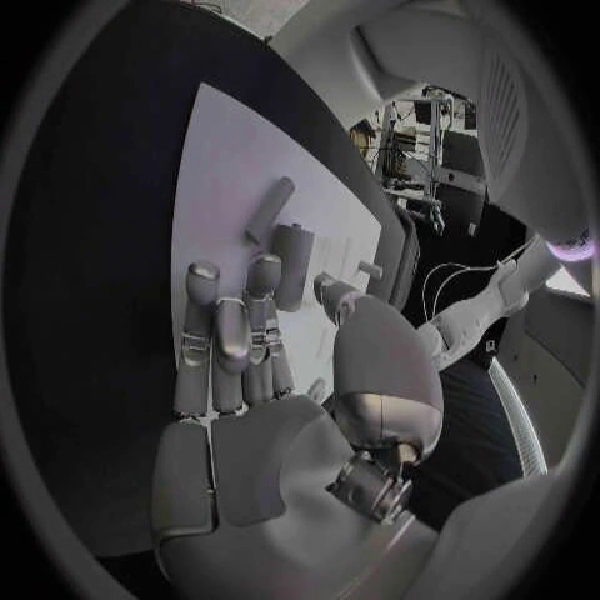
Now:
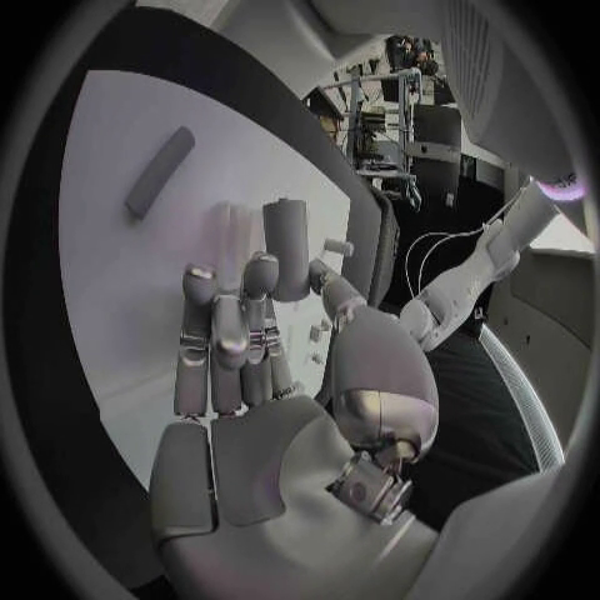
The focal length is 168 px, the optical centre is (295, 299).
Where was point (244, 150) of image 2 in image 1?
[314, 188]
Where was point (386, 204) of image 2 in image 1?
[410, 226]
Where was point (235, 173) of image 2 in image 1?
[306, 206]
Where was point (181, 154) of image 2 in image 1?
[279, 191]
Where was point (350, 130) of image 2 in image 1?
[381, 149]
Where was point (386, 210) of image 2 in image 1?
[410, 232]
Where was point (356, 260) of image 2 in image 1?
[381, 282]
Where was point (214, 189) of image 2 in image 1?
[292, 218]
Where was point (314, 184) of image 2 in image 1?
[356, 215]
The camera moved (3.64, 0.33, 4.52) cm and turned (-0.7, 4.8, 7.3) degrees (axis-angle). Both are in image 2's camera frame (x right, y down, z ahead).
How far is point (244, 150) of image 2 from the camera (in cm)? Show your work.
Same point in image 1: (314, 188)
Lens distortion: too large to triangulate
Depth by eye ≈ 11.5 cm
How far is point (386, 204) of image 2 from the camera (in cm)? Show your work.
Same point in image 1: (410, 226)
Lens distortion: too large to triangulate
Depth by eye ≈ 82.5 cm
